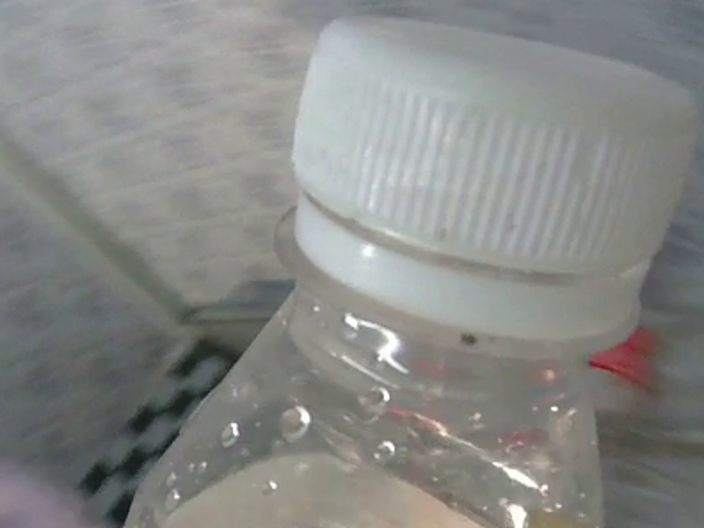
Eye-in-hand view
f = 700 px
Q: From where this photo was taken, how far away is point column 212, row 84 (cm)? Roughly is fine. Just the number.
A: 61
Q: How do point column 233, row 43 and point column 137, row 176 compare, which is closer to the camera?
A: point column 233, row 43
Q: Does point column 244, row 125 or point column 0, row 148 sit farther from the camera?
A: point column 0, row 148
